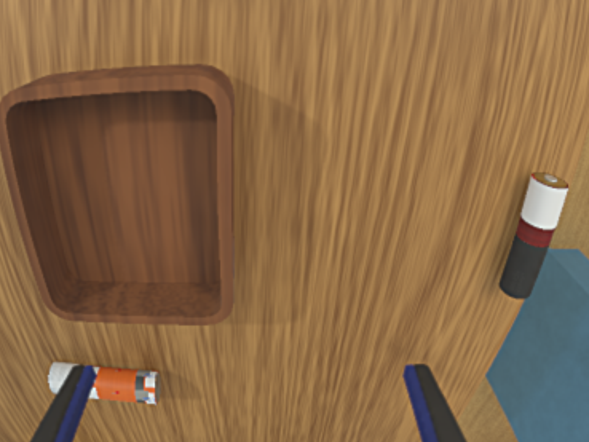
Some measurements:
Is it an upward or downward move in the gripper's image to point at the tray at (x=125, y=192)? Use a full sentence. As shown by the wrist cam, the gripper reaches the tray at (x=125, y=192) in aim by moving up.
Report the depth value at the battery at (x=114, y=383). Use centimetres. Use a full sentence. The battery at (x=114, y=383) has a depth from the camera of 22.1cm.
Next target the spot at (x=75, y=11): what gripper-frame move gets the fingertips there, in centimetres? Use a full sentence. The displacement from the fingertips to the spot at (x=75, y=11) in the end-effector frame is 7.1cm left, 9.7cm up and 8.9cm forward.
Lateral shift needed to align the end effector with the battery at (x=114, y=383), in centimetres? Use a full sentence. Measured sideways from the fingers, the position of the battery at (x=114, y=383) is 9.0cm left.
In gripper-forward terms, how far away is the tray at (x=125, y=192) from the tips, in centimetres? Use a full sentence. Along the tool axis, the tray at (x=125, y=192) sits beyond the tool tip by 8.9cm.
Could you estimate how far the battery at (x=533, y=233) is from the fingertips of the gripper, in centimetres? Tell me briefly. Straight-line range from the fingertips to the battery at (x=533, y=233): 16.5cm.
Exercise: find the lateral displacement from the fingertips to the tray at (x=125, y=192). Use centimetres. Use a full sentence. The off-center distance of the tray at (x=125, y=192) from the gripper centerline is 5.9cm left.
